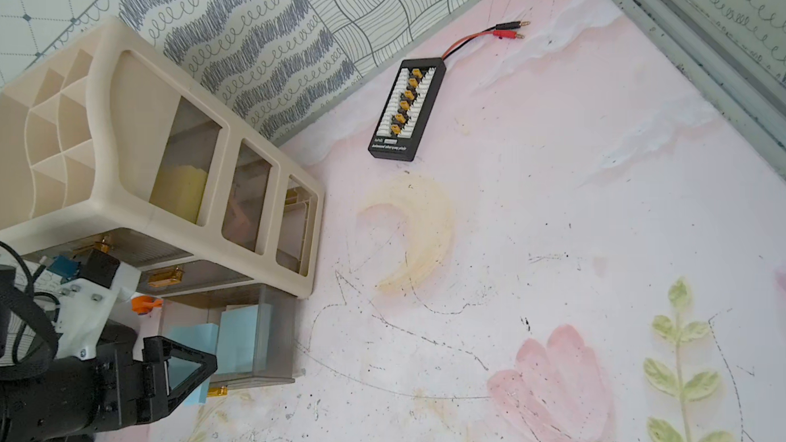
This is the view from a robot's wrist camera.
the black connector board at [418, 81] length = 14.7 cm
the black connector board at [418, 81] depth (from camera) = 52.9 cm
